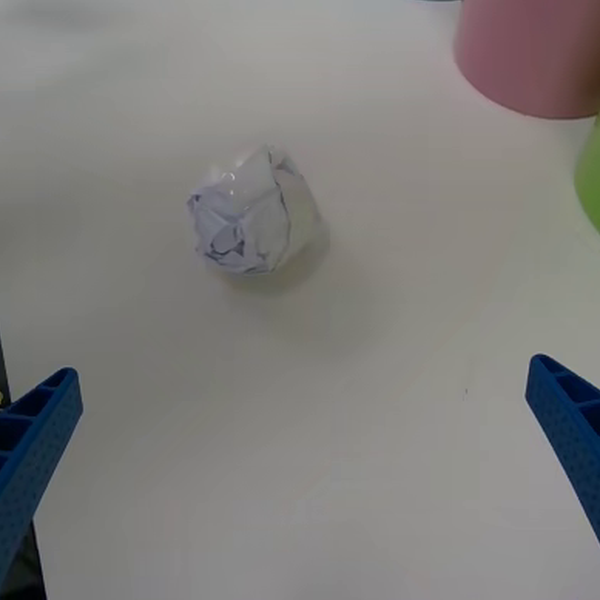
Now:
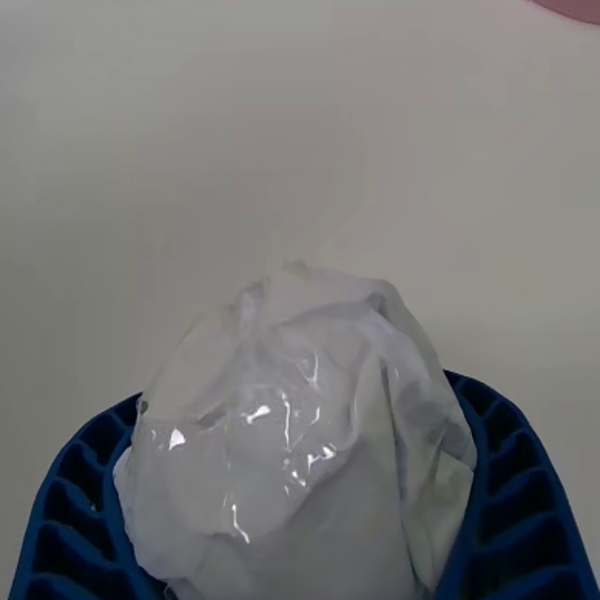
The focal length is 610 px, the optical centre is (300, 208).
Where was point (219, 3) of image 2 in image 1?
[286, 68]
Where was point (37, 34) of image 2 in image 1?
[165, 66]
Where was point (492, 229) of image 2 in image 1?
[436, 215]
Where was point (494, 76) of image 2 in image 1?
[452, 133]
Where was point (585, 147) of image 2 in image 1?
[501, 180]
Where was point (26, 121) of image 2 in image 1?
[150, 112]
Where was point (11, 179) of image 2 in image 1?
[135, 143]
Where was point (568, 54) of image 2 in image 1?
[500, 129]
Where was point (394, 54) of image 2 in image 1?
[391, 112]
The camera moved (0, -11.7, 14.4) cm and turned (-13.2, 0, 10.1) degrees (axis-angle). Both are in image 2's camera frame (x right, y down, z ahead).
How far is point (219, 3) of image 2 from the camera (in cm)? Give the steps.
In image 1: (286, 68)
Lens distortion: small
Corrected for the turn = (286, 68) rotated by (13.2, 0, -10.1) degrees = (245, -85)
Parallax in y = -85 - 3 = -88 px
Pixels from centre = -85 - 208 = -293 px
Depth = (focal length * move down - pixels from centre * move ahead) / parallax = (610 * (-11.7) - (-293) * 14.4) / (-88) = (-7137 - (-4219.2)) / (-88) = -2917.8 / (-88) = 33.2 cm
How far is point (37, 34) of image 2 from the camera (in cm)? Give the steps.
In image 1: (165, 66)
Lens distortion: small
Corrected for the turn = (165, 66) rotated by (13.2, 0, -10.1) degrees = (116, -63)
Parallax in y = -63 - 34 = -97 px
Pixels from centre = -63 - 208 = -271 px
Depth = (focal length * move down - pixels from centre * move ahead) / parallax = (610 * (-11.7) - (-271) * 14.4) / (-97) = (-7137 - (-3902.4)) / (-97) = -3234.6 / (-97) = 33.3 cm
